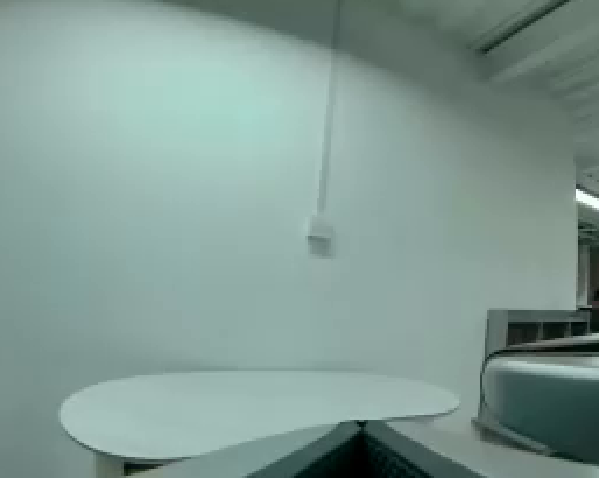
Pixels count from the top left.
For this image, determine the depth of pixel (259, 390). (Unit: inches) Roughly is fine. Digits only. 43
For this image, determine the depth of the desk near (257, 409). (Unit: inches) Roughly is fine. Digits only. 36
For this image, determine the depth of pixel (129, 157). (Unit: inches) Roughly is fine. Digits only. 49
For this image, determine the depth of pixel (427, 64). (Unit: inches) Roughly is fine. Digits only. 67
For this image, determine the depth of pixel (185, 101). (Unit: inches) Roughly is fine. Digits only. 52
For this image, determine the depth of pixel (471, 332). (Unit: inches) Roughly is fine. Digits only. 65
